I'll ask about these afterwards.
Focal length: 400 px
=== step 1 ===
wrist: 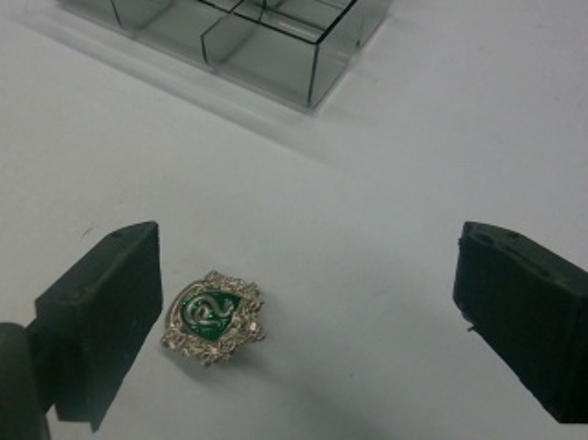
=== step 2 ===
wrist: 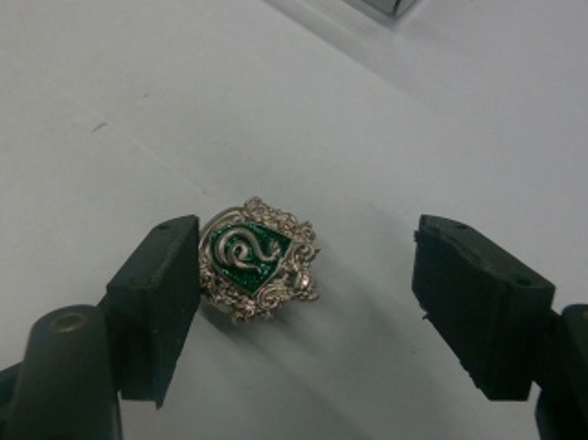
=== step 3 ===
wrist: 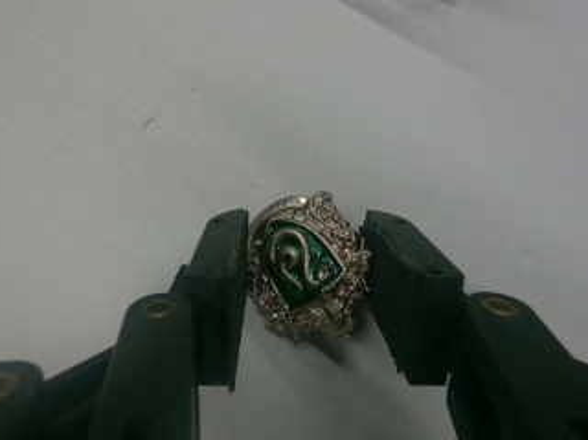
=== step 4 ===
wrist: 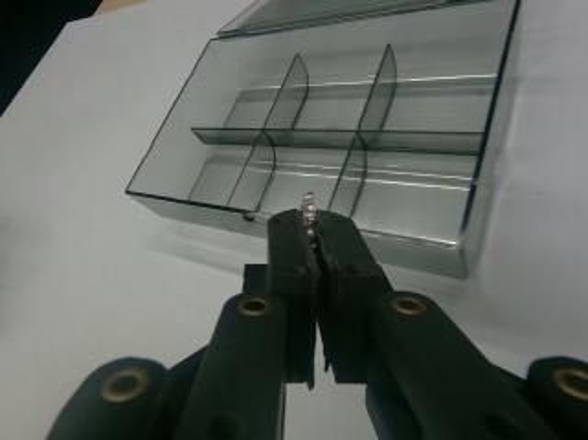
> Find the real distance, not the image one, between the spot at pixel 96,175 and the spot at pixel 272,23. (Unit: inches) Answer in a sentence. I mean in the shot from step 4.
The spot at pixel 96,175 and the spot at pixel 272,23 are 7.8 inches apart.
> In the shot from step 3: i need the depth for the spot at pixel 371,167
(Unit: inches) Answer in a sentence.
The distance from the camera to the spot at pixel 371,167 is 5.0 inches.
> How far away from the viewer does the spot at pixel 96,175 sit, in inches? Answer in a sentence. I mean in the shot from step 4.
The distance from the camera to the spot at pixel 96,175 is 13.1 inches.
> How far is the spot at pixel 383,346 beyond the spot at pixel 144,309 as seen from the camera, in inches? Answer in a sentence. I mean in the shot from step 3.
The range offset of the spot at pixel 383,346 beyond the spot at pixel 144,309 is 1.7 inches.
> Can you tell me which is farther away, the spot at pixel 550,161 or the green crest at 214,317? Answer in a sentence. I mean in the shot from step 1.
Between the green crest at 214,317 and the spot at pixel 550,161, the one that lies farther from the camera is the spot at pixel 550,161.
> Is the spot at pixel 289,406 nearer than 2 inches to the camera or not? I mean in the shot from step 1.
no
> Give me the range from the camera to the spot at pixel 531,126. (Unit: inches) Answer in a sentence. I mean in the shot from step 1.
In camera coordinates, the spot at pixel 531,126 has a depth of 8.6 inches.
